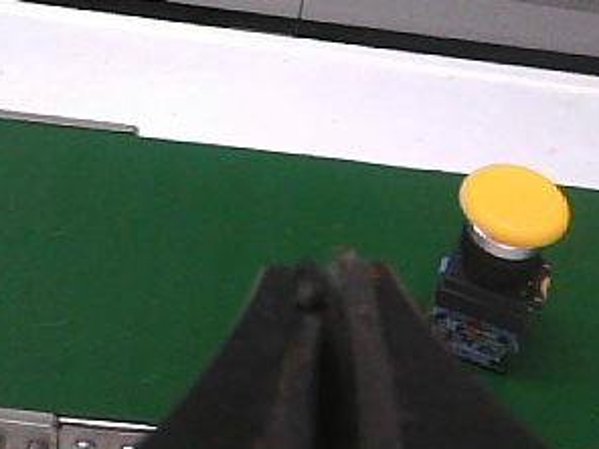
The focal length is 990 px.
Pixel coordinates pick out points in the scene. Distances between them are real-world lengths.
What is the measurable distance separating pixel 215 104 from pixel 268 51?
0.217 ft

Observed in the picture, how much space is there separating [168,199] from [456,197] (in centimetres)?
12.9

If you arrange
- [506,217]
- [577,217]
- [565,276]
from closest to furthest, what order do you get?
[506,217] → [565,276] → [577,217]

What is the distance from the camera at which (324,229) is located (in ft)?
1.408

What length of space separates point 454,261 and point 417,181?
9.5 cm

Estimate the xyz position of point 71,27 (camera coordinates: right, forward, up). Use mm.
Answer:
(-145, 623, 125)

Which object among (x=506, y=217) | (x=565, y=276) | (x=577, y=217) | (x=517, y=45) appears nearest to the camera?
(x=506, y=217)

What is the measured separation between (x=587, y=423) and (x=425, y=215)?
0.371 feet

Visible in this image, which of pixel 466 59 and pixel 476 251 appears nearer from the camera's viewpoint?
pixel 476 251

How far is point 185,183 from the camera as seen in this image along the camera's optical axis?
44.0 cm

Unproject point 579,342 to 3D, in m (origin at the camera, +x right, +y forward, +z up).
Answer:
(0.111, 0.400, -0.046)

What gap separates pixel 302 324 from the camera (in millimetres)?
103

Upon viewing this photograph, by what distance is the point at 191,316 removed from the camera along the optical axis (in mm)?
389

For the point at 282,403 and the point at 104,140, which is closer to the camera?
the point at 282,403

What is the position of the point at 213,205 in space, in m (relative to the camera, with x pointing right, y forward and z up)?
(-0.037, 0.432, 0.008)

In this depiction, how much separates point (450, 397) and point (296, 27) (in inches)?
22.71

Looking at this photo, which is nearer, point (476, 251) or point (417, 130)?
point (476, 251)

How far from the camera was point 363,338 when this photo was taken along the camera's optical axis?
0.326ft

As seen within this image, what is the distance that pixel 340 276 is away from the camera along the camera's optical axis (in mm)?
114

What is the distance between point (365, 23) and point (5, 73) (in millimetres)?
229

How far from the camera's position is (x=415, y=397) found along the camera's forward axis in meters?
0.088

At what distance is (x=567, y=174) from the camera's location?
58.1 cm

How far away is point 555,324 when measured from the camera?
406 millimetres
